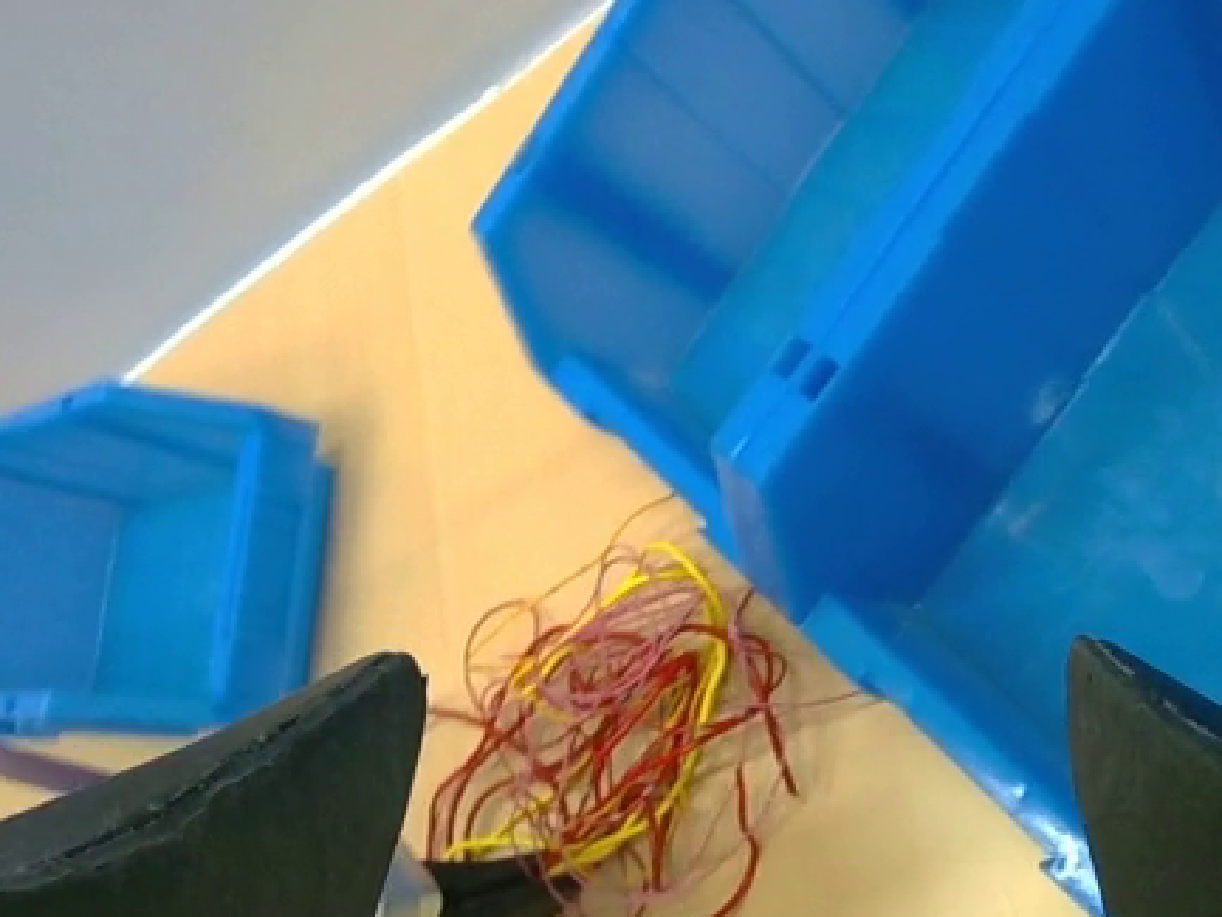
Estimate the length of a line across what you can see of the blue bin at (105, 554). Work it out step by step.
Actual size: about 15.3 cm
Edges: (81, 728), (125, 386)
Size in pixels = sqrt((125 - 81)^2 + (728 - 386)^2) = 345 px
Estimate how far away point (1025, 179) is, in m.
0.283
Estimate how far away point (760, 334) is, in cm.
43.8
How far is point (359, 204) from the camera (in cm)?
61.7
